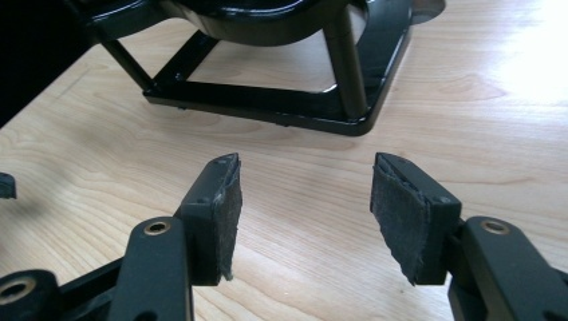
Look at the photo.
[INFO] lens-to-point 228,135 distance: 259 millimeters
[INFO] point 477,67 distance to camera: 208 millimeters
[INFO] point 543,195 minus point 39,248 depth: -115 millimeters
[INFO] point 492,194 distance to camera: 156 millimeters
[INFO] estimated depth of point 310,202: 193 millimeters
